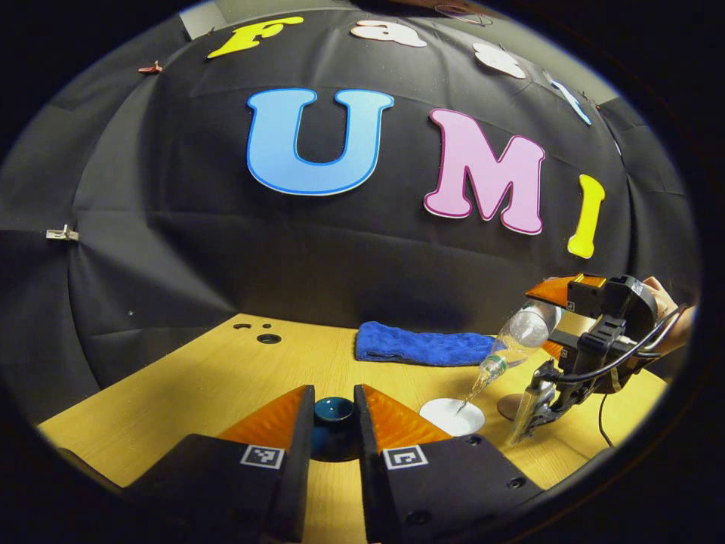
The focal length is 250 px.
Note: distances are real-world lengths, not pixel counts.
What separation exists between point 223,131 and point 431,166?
48.3cm

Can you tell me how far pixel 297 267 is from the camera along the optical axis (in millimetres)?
540

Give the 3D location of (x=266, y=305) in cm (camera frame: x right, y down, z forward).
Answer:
(-24.8, 9.9, 58.5)

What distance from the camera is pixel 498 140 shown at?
44.9cm

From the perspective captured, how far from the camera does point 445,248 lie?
0.532 metres

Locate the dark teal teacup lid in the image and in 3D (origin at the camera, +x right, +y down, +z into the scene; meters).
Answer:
(334,410), at (-0.013, 0.086, 0.112)

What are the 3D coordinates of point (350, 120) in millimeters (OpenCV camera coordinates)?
(-12, -373, 429)

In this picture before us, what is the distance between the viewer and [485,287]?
1.861 ft

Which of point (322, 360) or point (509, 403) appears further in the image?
point (322, 360)

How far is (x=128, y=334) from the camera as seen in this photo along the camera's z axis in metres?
0.408

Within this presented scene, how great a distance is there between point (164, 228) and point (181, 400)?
483 millimetres

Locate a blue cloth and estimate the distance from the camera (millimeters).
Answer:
(424, 346), 510 millimeters

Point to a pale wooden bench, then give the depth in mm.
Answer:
[209, 384], 263 mm

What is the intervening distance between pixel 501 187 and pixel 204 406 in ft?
2.422

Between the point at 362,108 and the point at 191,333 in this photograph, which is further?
the point at 191,333

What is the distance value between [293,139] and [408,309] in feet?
1.697

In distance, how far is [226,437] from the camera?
0.218ft

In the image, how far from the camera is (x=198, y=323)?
55.4 cm

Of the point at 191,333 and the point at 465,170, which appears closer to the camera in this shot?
the point at 465,170

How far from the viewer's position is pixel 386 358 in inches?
17.71
